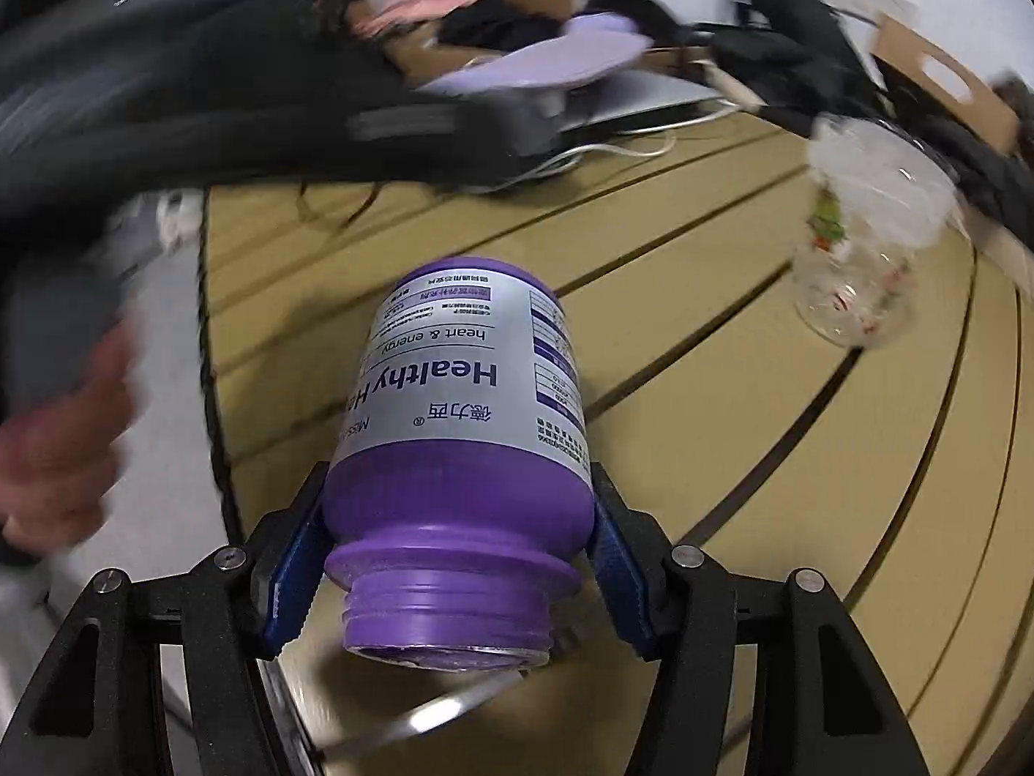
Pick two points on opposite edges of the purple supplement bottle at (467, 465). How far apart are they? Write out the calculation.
Actual span ~ 5.6 cm
Edges: (331, 465), (590, 465)
Apparent span = 590 - 331 = 259 px
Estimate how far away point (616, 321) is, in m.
0.18
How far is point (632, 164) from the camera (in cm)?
28.1
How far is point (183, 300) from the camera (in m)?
1.14
